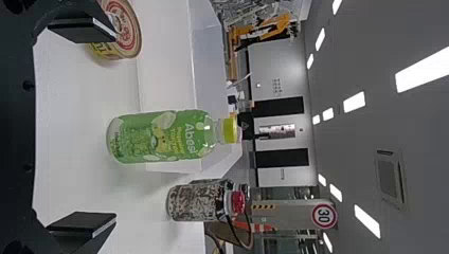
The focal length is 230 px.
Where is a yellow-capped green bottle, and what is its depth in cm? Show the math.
Location: (159, 137)
Endpoints: (107, 140), (237, 132)
Size in the image = sqrt((237 - 107)**2 + (140 - 132)**2) = 130 px
Actual size ~ 15.8 cm
Depth = focal length * actual size / size in the image = 230 * 15.8 / 130 = 28.0 cm
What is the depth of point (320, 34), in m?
7.099
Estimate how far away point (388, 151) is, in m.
3.627
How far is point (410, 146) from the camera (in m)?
3.053
